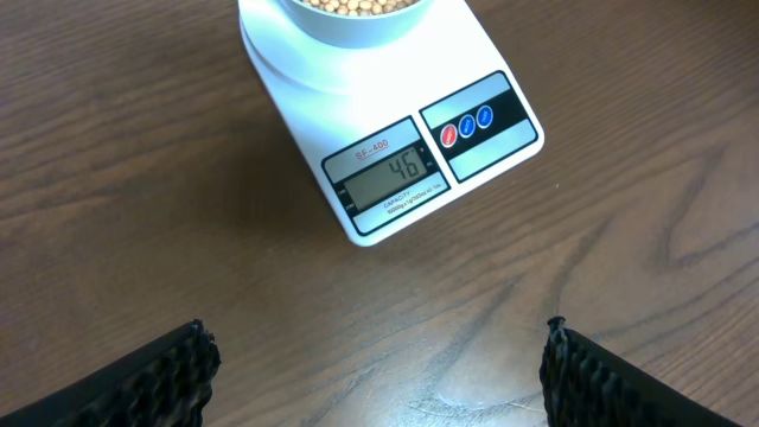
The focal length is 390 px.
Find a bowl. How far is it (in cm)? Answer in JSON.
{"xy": [340, 30], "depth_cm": 20.7}
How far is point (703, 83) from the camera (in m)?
0.299
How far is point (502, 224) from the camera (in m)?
0.266
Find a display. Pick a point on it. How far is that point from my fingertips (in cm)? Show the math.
Where the fingertips would meet: at (378, 350), depth: about 9.5 cm
Display: at (399, 171), depth: about 24.8 cm
Ahead = object depth - fingertip depth = 24.8 - 9.5 = 15.3 cm
Right of the fingertips: about 1.2 cm
Down from the fingertips: about -6.1 cm
Distance = sqrt(ahead^2 + right^2 + down^2) = sqrt(15.3^2 + 1.2^2 + (-6.1)^2) = 16.5 cm
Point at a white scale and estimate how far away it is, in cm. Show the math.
Location: (407, 112)
Edges: (291, 131), (481, 27)
Size in pixels = sqrt((481 - 291)^2 + (131 - 27)^2) = 217 px
Actual size: about 15.1 cm
Distance = focal length * actual size / size in pixels = 390 * 15.1 / 217 = 27.1 cm
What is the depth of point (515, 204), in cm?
26.9
